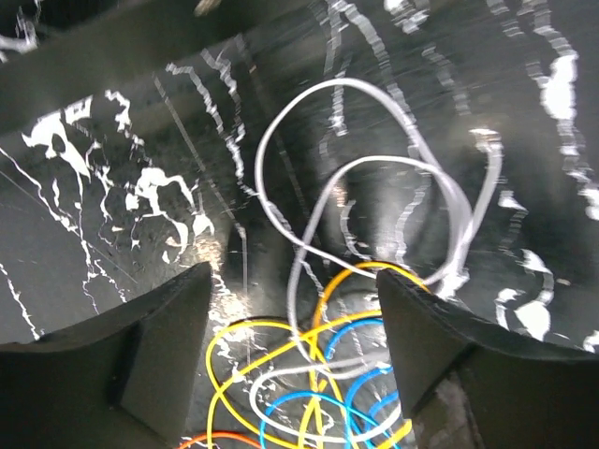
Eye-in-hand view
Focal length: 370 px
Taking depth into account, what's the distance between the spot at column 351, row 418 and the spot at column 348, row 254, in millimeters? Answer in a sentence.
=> The 3D distance between the spot at column 351, row 418 and the spot at column 348, row 254 comes to 89 millimetres.
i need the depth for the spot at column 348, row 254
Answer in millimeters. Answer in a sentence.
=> The spot at column 348, row 254 lies at roughly 176 millimetres from the camera.
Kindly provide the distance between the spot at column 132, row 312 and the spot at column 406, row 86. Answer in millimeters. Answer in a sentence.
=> The straight-line distance between the spot at column 132, row 312 and the spot at column 406, row 86 is 142 millimetres.
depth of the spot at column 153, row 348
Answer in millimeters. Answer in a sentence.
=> The scene depth at the spot at column 153, row 348 is 87 millimetres.
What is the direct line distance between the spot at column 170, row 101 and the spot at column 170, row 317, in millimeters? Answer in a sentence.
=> The segment joining the spot at column 170, row 101 and the spot at column 170, row 317 has a length of 105 millimetres.
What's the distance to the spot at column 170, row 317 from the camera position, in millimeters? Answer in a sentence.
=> In camera coordinates, the spot at column 170, row 317 has a depth of 99 millimetres.
